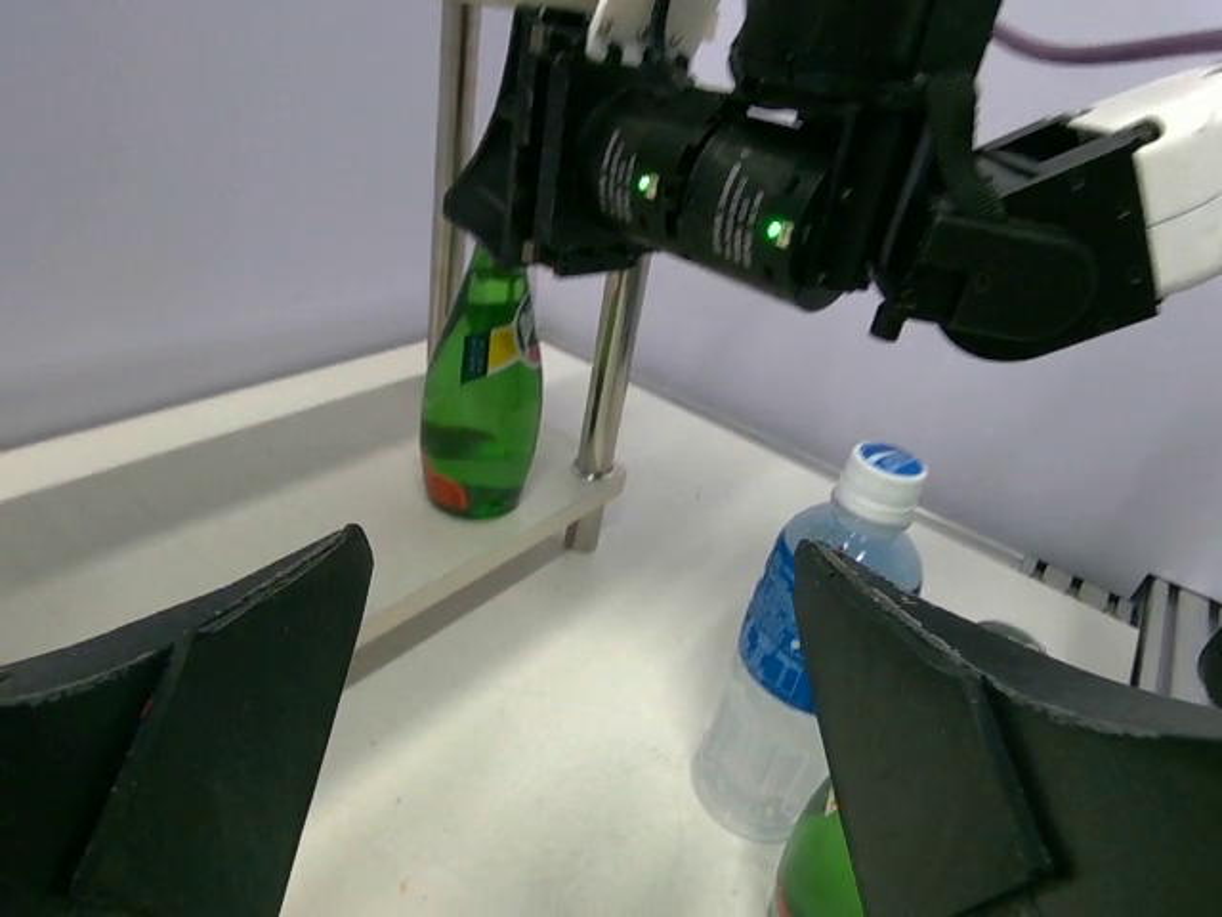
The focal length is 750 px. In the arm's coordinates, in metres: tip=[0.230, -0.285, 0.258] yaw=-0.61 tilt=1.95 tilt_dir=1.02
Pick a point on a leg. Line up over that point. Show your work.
Leg: pixel (608, 362)
Going straight down, the gripper lands: below the picture
Error right in the picture: about 0.016 m
Error up in the picture: about 0.320 m
Picture right, in the arm's axes = (cos(yaw), sin(yaw)) = (cos(-0.61), sin(-0.61)) = (0.820, -0.573)
Picture up, in the arm's axes = (-sin(yaw), cos(yaw)) = (0.573, 0.820)
Move = error right * picture right + error up * picture up = 0.016 * (0.820, -0.573) + 0.320 * (0.573, 0.820) = (0.196, 0.253) m
New position = tip + move = (0.230, -0.285) + (0.196, 0.253) = (0.426, -0.032) m
Length of the move = sqrt(0.196^2 + 0.253^2) = 0.320 m
Lined up to begin with (within 0.02 m)? 0.320 >= 0.02, so no
